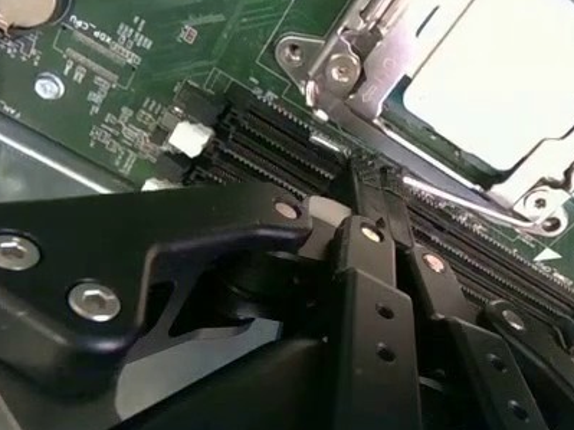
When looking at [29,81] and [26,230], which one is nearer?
[26,230]

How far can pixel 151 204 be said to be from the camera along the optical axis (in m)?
0.095

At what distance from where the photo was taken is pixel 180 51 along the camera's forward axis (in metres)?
0.155

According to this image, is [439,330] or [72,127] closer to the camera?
[439,330]

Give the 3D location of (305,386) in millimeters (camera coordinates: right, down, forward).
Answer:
(3, 24, 79)

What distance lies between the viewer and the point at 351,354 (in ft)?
0.256

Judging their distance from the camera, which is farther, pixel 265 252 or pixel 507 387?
pixel 265 252

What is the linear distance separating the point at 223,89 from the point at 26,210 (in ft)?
0.286

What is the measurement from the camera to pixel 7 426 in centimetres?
6.6

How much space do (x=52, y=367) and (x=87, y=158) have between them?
0.120m

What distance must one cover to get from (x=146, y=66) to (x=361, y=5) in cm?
6.1

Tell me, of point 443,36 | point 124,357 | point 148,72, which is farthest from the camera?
point 148,72

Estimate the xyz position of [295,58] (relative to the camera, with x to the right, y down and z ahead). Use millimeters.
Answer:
(3, -42, 153)

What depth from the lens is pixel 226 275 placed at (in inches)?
4.22

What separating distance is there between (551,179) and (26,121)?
0.153m

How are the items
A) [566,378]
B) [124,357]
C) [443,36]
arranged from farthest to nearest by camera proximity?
[443,36] → [566,378] → [124,357]

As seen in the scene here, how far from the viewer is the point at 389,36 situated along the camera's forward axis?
0.139 metres

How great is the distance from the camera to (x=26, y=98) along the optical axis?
0.168 m

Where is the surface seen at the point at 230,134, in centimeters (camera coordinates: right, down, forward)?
(-1.4, -2.1, 15.2)

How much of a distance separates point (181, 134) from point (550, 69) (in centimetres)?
9.4

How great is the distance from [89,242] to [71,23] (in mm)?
95

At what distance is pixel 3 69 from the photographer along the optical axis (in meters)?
0.164

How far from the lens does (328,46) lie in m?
0.144
